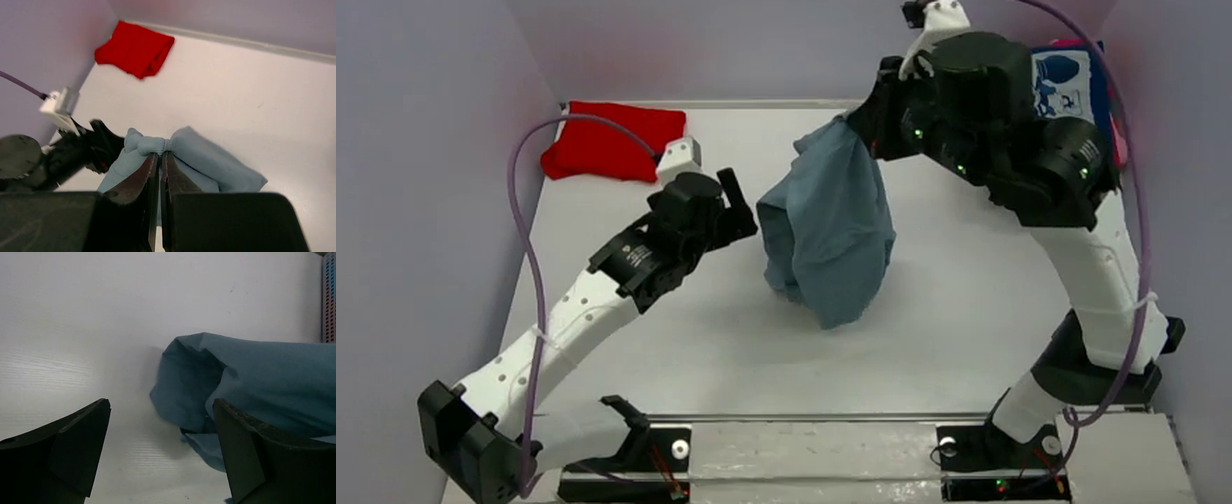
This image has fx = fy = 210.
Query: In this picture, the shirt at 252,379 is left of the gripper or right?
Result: The answer is right.
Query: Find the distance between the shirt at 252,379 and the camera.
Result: Roughly 8.8 inches from the viewpoint.
